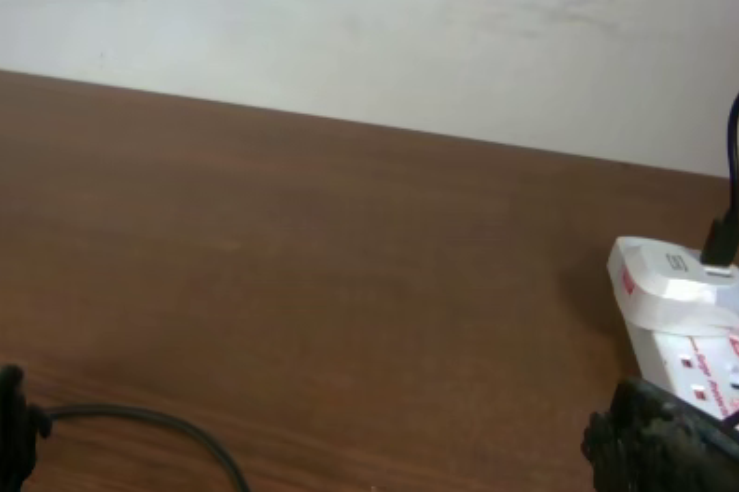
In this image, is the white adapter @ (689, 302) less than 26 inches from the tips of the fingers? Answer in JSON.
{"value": true}
